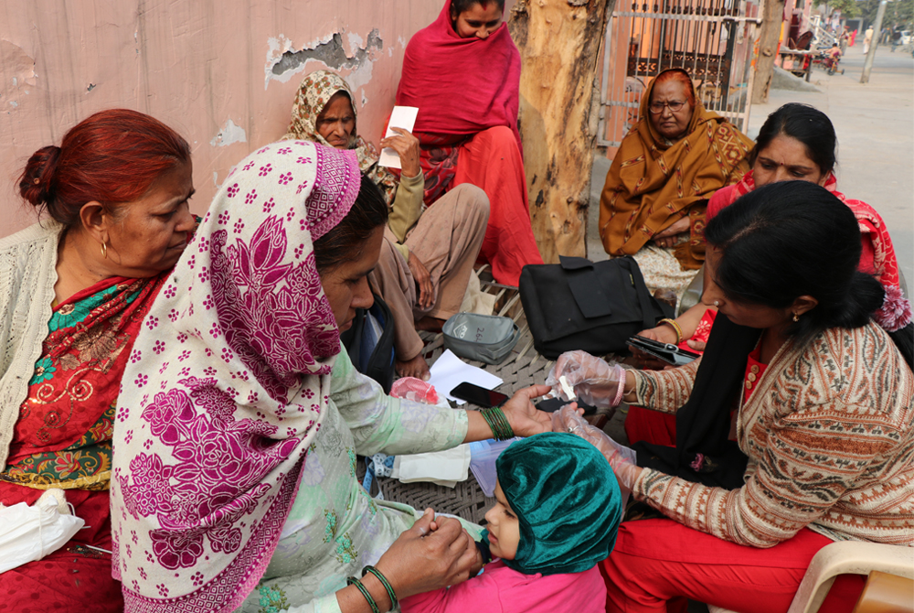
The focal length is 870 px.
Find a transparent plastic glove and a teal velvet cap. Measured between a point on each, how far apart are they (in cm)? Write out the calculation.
Transparent plastic glove: pixel (601, 444), depth ≈ 158.0 cm
Teal velvet cap: pixel (559, 503), depth ≈ 129.1 cm
Difference in the image plane ≈ 11.8 cm
Depth difference = 158.0 - 129.1 = 28.9 cm
Straight-line distance = √(difference in the image plane² + depth difference²) = √(11.8² + 28.9²) = 31.2 cm
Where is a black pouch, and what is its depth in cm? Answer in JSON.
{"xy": [587, 306], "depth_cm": 217.3}
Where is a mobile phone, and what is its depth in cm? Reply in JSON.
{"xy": [664, 350], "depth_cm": 193.1}
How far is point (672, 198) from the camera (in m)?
2.809
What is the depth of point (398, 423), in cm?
142.8
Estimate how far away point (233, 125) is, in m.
2.117
